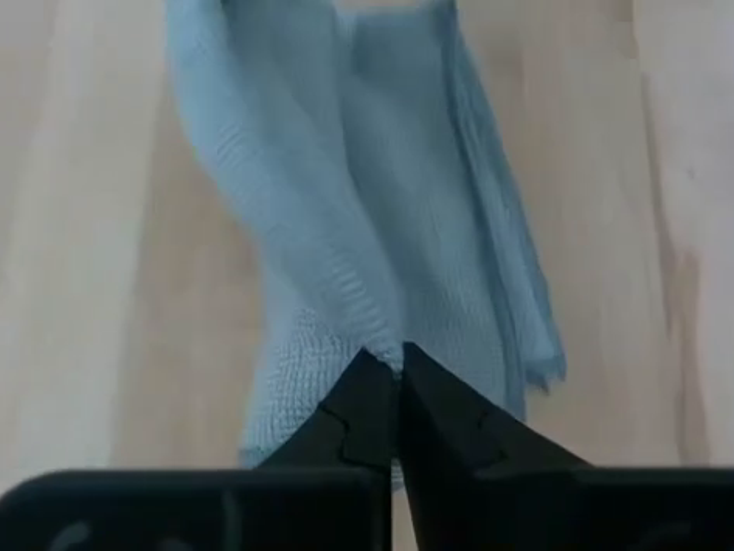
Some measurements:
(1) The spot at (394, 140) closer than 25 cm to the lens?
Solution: yes
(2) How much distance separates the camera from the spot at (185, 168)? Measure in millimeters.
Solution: 185 mm
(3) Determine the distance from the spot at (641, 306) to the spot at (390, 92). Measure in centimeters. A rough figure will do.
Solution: 12 cm
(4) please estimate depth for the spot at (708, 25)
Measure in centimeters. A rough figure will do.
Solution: 21 cm
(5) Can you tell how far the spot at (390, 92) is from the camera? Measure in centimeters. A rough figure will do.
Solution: 19 cm
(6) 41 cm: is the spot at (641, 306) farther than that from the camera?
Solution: no
